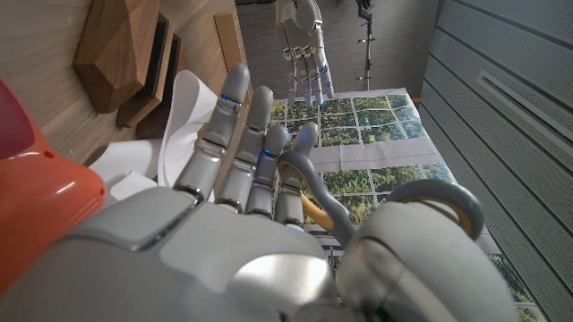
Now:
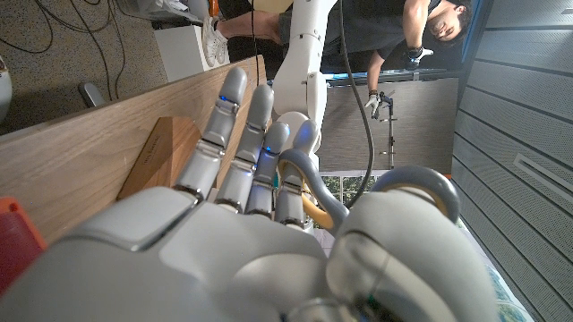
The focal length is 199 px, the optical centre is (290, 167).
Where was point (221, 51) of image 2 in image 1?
out of view
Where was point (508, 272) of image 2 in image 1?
[455, 178]
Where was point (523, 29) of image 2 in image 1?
out of view
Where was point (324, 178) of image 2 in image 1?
[301, 103]
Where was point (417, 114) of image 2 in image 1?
[395, 32]
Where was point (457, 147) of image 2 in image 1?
[430, 69]
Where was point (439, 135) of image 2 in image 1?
[414, 57]
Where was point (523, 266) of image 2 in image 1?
[467, 172]
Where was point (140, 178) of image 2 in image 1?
[95, 43]
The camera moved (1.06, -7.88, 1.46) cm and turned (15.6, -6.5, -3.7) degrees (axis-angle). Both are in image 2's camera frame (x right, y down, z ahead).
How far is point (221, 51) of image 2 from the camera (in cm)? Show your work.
Same point in image 1: out of view, so can't triangulate
Estimated depth ≈ 153.9 cm
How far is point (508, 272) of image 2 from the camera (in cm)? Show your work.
Same point in image 1: (455, 178)
Lens distortion: small, but non-square pixels can throw off triangulation
Estimated depth ≈ 139.7 cm
